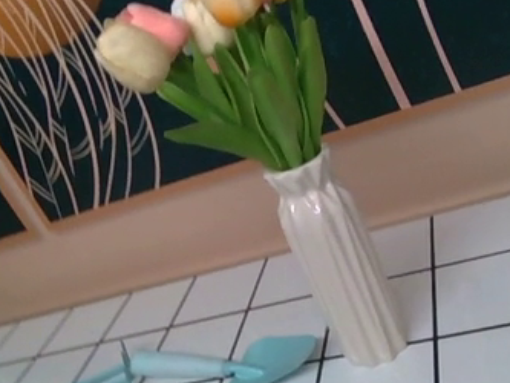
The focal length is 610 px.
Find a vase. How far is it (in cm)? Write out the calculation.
Location: (328, 239)
Edge pixels: (307, 275), (373, 246)
Size in the image = √((373 − 307)² + (275 − 246)²) = 72 px
Actual size ≈ 5.4 cm
Depth = focal length × actual size / size in the image = 610 × 5.4 / 72 = 45.8 cm
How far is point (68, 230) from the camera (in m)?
0.816
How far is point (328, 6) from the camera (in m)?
0.605
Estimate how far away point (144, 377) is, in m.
0.615
